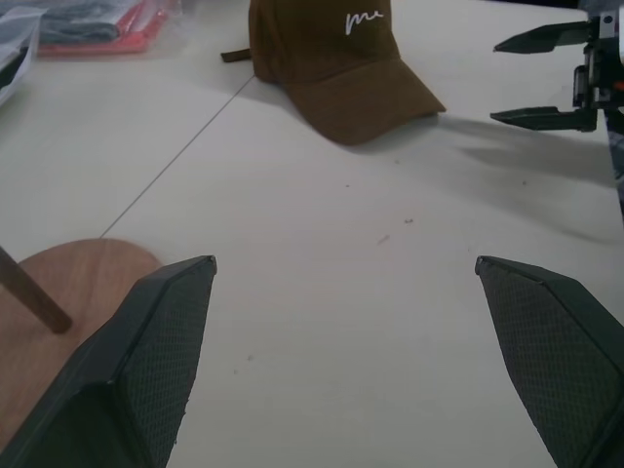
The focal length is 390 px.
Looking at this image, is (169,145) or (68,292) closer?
(68,292)

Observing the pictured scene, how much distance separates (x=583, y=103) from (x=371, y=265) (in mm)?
223

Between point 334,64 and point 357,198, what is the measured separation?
0.152 metres

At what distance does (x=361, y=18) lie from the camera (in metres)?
0.363

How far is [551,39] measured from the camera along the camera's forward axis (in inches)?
13.21

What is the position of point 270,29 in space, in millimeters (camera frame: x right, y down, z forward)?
(-43, -214, 392)

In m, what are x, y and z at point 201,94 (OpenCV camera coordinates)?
(-0.122, -0.157, 0.420)

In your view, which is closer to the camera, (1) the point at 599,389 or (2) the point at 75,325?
(1) the point at 599,389

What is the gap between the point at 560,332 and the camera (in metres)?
0.070

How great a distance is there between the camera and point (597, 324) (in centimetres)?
6.5

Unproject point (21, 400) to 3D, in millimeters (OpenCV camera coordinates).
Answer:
(-156, 88, 203)

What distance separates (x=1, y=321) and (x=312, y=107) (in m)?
0.301

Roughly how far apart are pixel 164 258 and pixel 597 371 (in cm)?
26.2

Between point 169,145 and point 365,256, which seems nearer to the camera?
point 365,256

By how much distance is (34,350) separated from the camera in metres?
0.220

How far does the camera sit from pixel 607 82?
0.294m

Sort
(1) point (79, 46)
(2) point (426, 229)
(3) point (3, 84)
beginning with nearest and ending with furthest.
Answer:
(2) point (426, 229) < (3) point (3, 84) < (1) point (79, 46)

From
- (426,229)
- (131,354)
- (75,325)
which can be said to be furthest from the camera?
(426,229)

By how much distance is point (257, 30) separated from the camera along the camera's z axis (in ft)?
1.332

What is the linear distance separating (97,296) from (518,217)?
309 millimetres

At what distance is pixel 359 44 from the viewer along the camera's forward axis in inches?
14.55

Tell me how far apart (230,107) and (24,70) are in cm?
20.0

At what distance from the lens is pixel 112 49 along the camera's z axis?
471 millimetres
